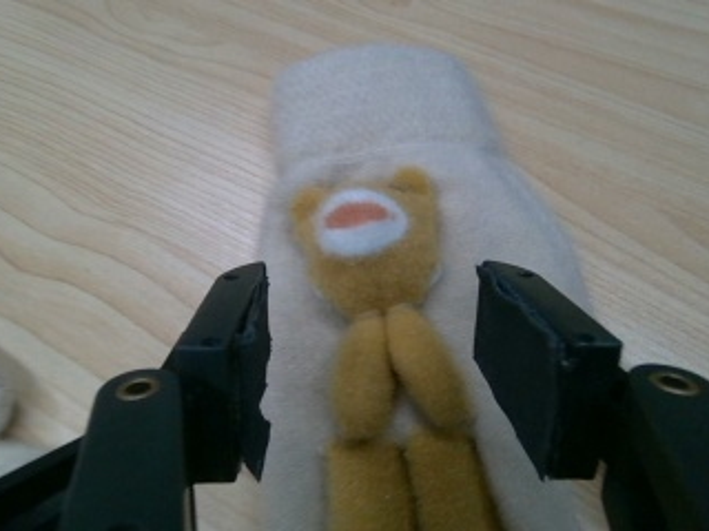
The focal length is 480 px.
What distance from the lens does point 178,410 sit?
0.060 metres

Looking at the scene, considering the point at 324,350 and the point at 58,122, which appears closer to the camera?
the point at 324,350

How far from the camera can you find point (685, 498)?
4.9 centimetres

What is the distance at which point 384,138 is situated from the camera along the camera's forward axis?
0.166m

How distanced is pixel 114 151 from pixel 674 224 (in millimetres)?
201

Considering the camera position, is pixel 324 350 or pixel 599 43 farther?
pixel 599 43

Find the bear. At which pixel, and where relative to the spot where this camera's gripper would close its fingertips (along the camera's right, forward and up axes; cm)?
(371, 293), offset (0.1, 1.8, -0.1)

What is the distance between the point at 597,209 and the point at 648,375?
0.110 meters

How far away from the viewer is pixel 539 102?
0.189 metres

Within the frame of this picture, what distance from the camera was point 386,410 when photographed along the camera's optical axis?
0.388 ft

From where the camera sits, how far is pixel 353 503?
0.110m

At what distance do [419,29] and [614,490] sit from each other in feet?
0.658

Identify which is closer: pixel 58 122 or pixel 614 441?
pixel 614 441

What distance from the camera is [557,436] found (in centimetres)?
7.0

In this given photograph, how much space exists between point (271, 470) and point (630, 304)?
0.373 ft

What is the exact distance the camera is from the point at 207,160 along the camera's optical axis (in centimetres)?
17.9

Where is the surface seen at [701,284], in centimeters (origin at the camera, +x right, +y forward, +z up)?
(10.5, 15.0, -0.6)

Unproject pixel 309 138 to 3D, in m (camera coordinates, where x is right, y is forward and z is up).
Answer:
(-0.016, 0.169, 0.045)
